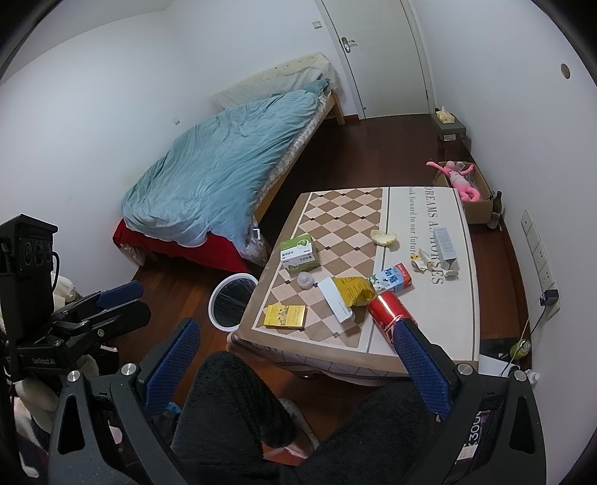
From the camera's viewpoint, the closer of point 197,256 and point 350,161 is point 197,256.
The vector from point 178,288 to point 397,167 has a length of 6.0ft.
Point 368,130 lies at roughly 6.8ft from the camera.
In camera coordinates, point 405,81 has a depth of 5.7ft.
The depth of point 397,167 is 4.9ft.
